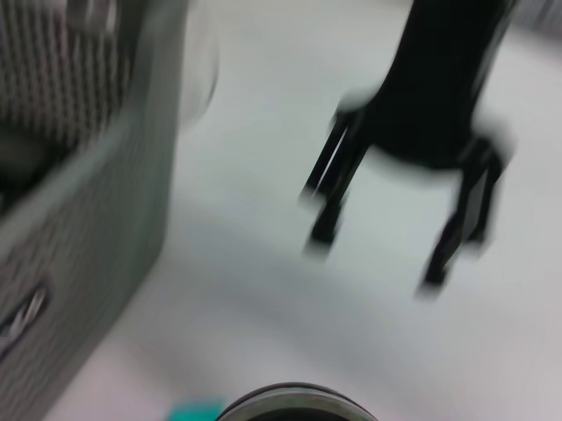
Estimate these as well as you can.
pixel (59, 160) camera distance	17 inches
pixel (554, 328) depth (from camera)	17 inches
pixel (286, 79) camera range	24 inches
pixel (408, 256) distance from pixel (286, 79)	10 inches
pixel (444, 146) range from camera	11 inches
pixel (554, 328) to pixel (405, 88) dist	11 inches
further back: pixel (405, 88) or pixel (408, 256)	pixel (408, 256)
